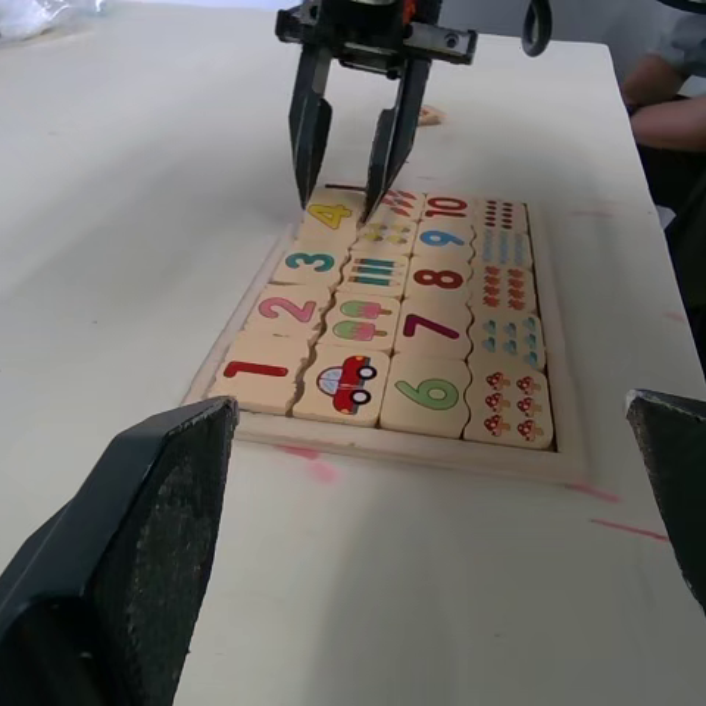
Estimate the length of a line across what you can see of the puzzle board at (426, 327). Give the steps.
Real span ~ 13.0 cm
Opposite edges: (242, 302), (564, 346)
Span in pixels = sqrt((564 - 242)**2 + (346 - 302)**2) = 325 px
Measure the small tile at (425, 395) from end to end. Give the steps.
Real span ~ 2.6 cm
Opposite edges: (385, 391), (463, 400)
Span in pixels = sqrt((463 - 385)**2 + (400 - 391)**2) = 79 px
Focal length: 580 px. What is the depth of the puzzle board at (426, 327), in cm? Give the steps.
Distance = focal length * real span / span in pixels = 580 * 13.0 / 325 = 23.2 cm
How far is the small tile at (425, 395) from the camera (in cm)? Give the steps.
Distance = focal length * real span / span in pixels = 580 * 2.6 / 79 = 19.1 cm
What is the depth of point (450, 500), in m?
0.167
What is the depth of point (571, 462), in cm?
18.1
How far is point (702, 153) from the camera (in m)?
0.857
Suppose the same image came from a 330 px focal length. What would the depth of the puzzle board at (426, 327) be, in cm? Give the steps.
Distance = focal length * real span / span in pixels = 330 * 13.0 / 325 = 13.2 cm
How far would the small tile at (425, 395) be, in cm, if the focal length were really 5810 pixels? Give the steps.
Distance = focal length * real span / span in pixels = 5810 * 2.6 / 79 = 191.2 cm
